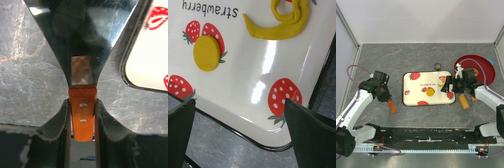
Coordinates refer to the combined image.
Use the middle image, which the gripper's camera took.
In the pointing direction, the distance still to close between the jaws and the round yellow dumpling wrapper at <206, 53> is 100 millimetres.
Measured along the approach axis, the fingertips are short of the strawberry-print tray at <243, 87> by 51 millimetres.
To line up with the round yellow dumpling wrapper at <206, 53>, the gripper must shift left.
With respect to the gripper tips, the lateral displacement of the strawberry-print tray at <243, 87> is 5 millimetres right.
